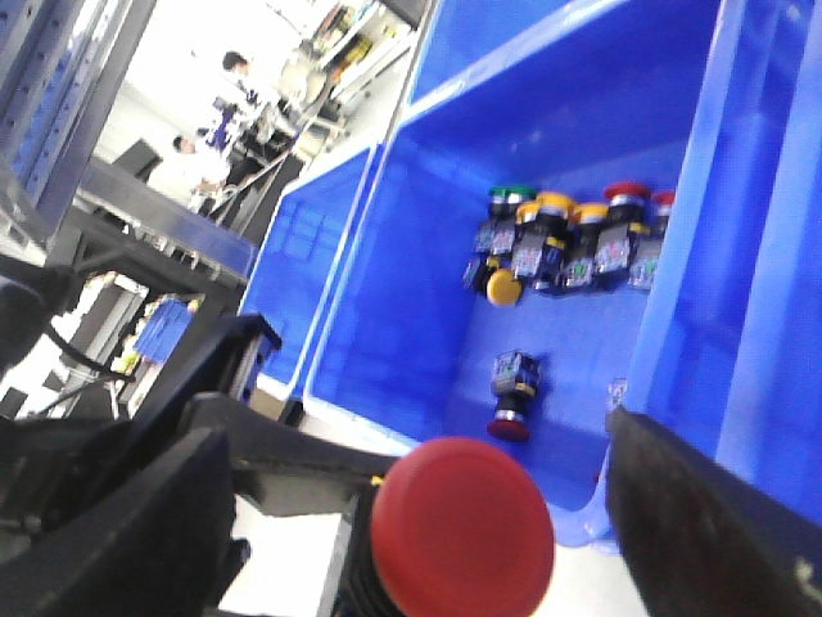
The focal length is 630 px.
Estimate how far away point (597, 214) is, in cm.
55.4
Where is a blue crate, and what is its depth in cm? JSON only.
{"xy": [614, 90], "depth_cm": 49.0}
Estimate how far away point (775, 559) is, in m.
0.07
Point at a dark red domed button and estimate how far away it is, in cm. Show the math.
Pixel: (460, 521)
Edge pixels: (371, 527), (551, 527)
Size in pixels = 551 - 371 = 180 px
Real size ≈ 3.5 cm
Depth = focal length · real size / size in pixels = 630 · 3.5 / 180 = 12.2 cm
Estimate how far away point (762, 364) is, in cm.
22.9
